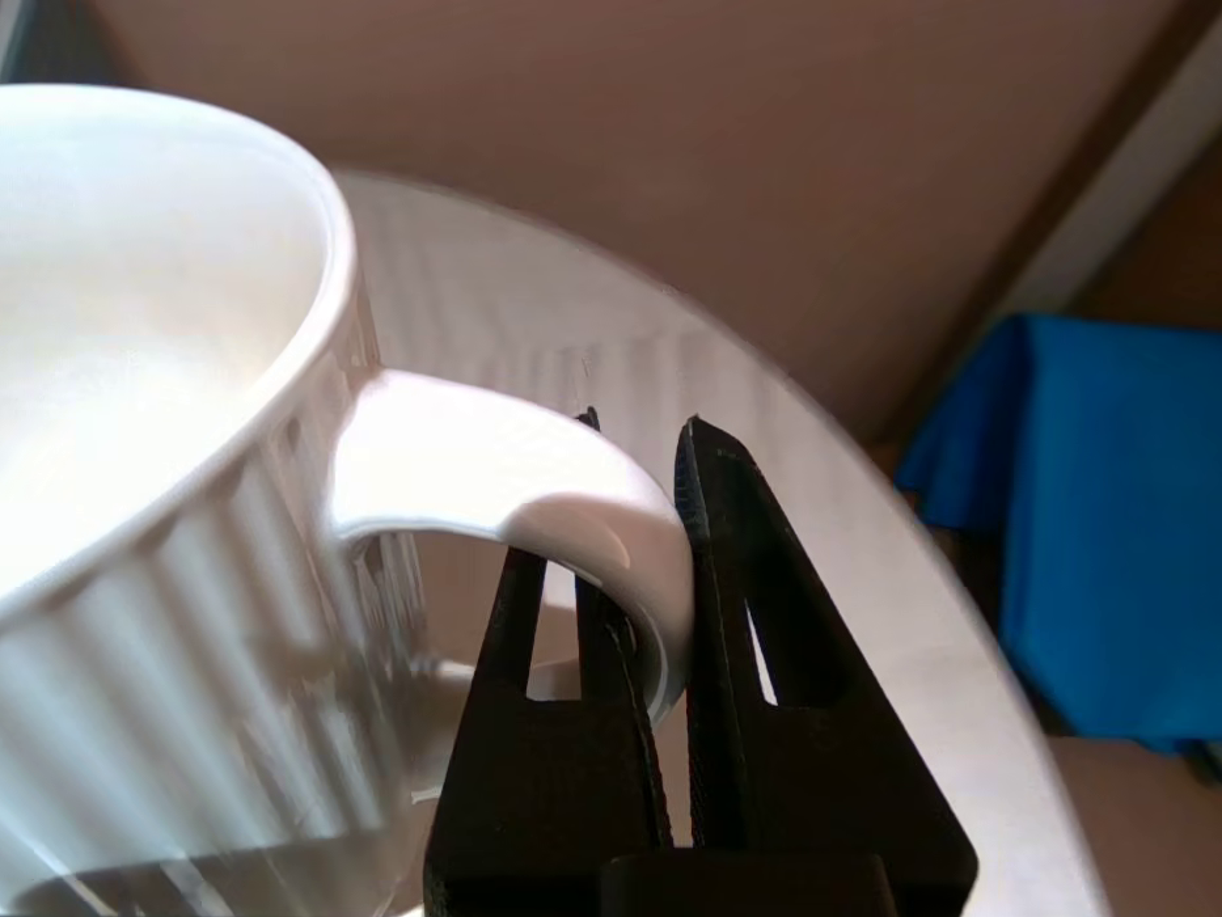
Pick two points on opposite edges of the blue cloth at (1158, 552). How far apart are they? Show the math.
Physical size: about 25.2 cm
Opposite edges: (1152, 748), (1166, 329)
Size in pixels = sqrt((1166 - 1152)^2 + (748 - 329)^2) = 419 px
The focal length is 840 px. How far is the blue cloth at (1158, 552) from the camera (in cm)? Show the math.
Distance from the camera = focal length * physical size / size in pixels = 840 * 25.2 / 419 = 50.5 cm
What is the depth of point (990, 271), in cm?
55.7
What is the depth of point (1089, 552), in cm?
46.9
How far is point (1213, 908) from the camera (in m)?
0.483
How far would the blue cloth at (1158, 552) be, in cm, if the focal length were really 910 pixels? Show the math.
Distance from the camera = focal length * physical size / size in pixels = 910 * 25.2 / 419 = 54.7 cm
